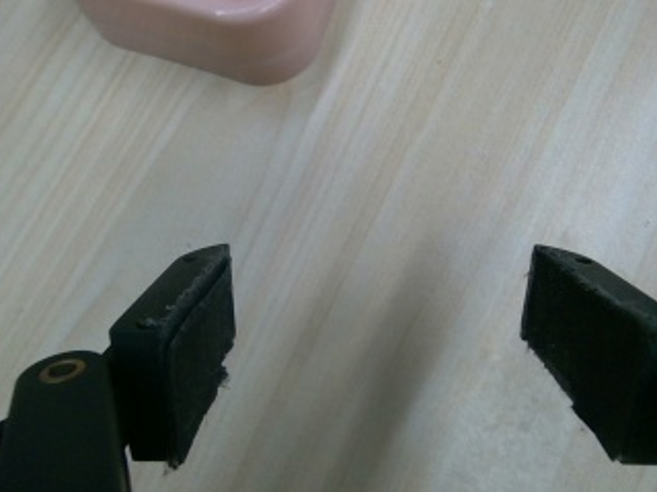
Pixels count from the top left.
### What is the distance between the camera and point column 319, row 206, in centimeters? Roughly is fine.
15 cm

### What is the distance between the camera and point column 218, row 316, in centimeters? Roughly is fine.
9 cm

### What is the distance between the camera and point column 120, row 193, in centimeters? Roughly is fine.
15 cm

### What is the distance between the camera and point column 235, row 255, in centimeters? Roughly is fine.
15 cm

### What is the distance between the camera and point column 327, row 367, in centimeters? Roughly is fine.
14 cm

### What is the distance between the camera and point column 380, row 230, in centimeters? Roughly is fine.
15 cm

